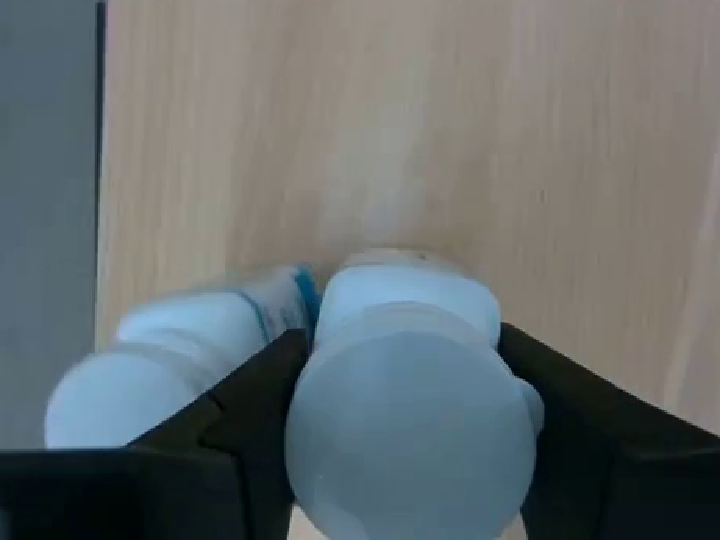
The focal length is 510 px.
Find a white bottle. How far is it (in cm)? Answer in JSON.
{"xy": [417, 417], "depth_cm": 7.5}
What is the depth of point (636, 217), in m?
0.28
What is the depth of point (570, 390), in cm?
7.4
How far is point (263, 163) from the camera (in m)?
0.17
